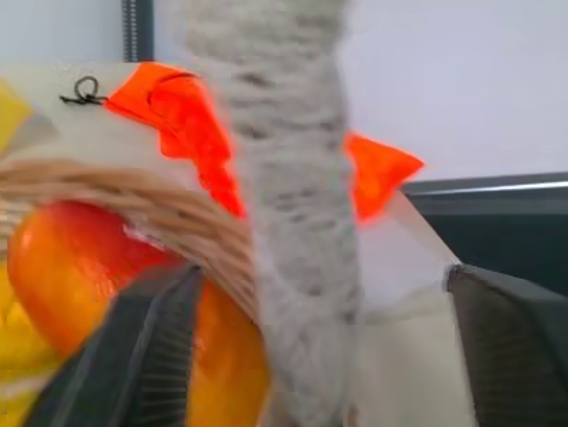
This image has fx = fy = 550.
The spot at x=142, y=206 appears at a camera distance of 7.5 inches.
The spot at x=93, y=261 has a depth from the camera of 6.9 inches.
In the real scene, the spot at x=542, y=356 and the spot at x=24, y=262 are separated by 6.2 inches, point to point.
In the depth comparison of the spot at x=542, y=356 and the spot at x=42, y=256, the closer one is the spot at x=542, y=356.
